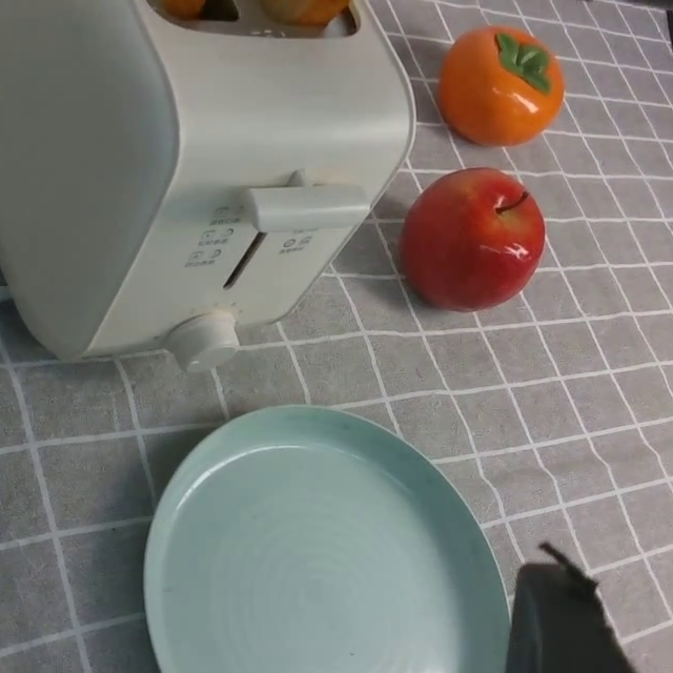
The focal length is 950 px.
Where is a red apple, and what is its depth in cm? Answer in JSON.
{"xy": [474, 235], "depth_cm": 51.3}
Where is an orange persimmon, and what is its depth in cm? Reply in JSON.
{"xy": [503, 87], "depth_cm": 61.2}
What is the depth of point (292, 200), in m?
0.329
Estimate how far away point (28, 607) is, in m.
0.370
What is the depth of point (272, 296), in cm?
42.4
